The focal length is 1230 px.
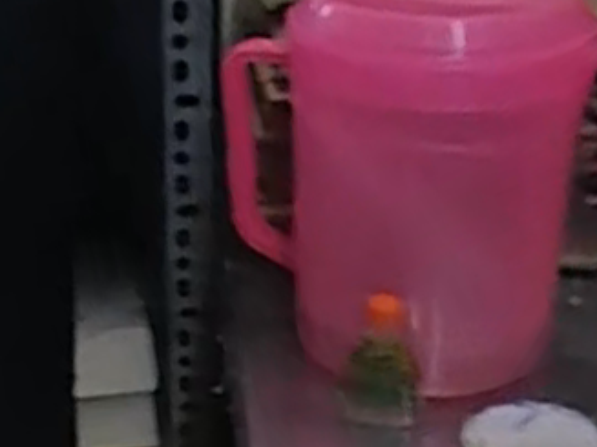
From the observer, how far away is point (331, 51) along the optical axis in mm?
521

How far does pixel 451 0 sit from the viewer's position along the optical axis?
1.750 ft

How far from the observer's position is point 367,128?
1.734ft

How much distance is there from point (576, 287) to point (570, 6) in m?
0.211

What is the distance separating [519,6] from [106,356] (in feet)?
1.485

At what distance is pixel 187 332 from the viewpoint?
856 mm

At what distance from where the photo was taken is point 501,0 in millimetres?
544

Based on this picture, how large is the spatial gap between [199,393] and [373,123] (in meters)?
0.393

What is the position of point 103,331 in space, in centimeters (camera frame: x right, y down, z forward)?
(-14.1, 7.8, 88.2)

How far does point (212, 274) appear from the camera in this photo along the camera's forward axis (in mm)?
797

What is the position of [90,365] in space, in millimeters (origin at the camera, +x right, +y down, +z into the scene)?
(-152, 104, 886)

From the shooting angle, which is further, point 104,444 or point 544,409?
point 104,444

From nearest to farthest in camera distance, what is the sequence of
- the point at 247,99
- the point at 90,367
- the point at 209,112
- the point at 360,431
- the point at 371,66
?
the point at 371,66 < the point at 360,431 < the point at 247,99 < the point at 209,112 < the point at 90,367

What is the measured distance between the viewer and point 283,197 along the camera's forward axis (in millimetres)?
661

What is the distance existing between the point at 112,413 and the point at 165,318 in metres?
0.102

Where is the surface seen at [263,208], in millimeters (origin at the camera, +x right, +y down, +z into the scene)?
(-19, -8, 674)

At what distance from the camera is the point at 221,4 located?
2.644ft

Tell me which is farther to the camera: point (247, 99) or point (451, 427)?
point (247, 99)

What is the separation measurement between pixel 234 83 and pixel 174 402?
32.4 centimetres

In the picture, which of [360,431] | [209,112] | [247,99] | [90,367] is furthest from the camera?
[90,367]

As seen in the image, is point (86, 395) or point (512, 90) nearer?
point (512, 90)

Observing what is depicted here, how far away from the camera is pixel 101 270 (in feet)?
3.588

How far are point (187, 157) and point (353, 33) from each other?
0.990ft
